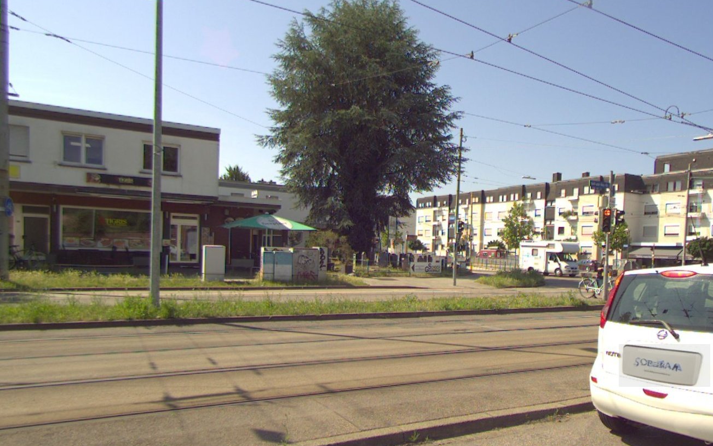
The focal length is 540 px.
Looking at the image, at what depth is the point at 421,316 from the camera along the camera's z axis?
1207 cm

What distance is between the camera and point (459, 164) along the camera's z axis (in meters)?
41.1

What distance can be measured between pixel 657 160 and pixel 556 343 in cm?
7533

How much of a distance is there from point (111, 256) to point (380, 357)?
2353 cm

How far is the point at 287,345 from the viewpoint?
26.2ft

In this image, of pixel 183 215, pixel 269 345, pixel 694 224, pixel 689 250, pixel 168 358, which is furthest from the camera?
pixel 694 224

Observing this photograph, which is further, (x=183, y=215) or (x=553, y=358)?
(x=183, y=215)

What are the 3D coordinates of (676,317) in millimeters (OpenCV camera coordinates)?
(2419, 682, 3899)

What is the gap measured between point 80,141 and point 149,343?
20354 mm

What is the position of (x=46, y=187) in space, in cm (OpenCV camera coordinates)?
(-1404, -148, 2566)

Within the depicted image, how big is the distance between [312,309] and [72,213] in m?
24.8

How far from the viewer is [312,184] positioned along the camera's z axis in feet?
129

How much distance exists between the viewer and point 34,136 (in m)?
24.5

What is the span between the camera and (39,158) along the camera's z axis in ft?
80.4

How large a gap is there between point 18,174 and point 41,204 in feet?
10.2

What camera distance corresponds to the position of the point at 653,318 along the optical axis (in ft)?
13.3

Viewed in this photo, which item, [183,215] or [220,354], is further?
[183,215]

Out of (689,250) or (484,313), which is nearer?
(484,313)

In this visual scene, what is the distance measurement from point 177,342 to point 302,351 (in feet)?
6.50

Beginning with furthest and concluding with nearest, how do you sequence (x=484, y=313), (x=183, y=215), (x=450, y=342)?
(x=183, y=215) → (x=484, y=313) → (x=450, y=342)

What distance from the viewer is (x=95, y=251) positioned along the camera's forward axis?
27.1 meters

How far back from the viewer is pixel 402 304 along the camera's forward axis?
12.8m

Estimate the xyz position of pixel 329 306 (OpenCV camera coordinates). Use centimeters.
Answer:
(-59, 178, 1187)
